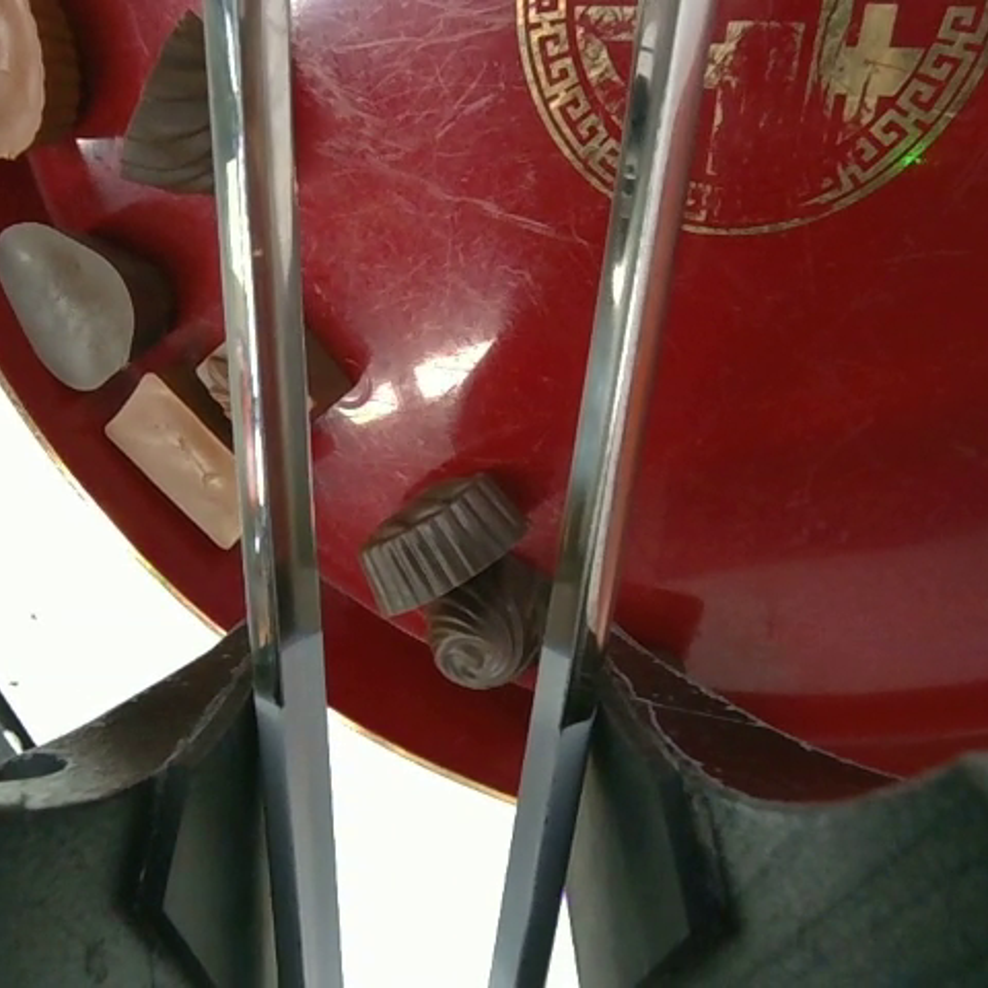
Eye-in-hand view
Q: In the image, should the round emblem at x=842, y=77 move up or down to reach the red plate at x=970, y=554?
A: down
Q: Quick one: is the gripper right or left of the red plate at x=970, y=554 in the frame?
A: left
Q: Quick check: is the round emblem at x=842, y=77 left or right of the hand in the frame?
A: right
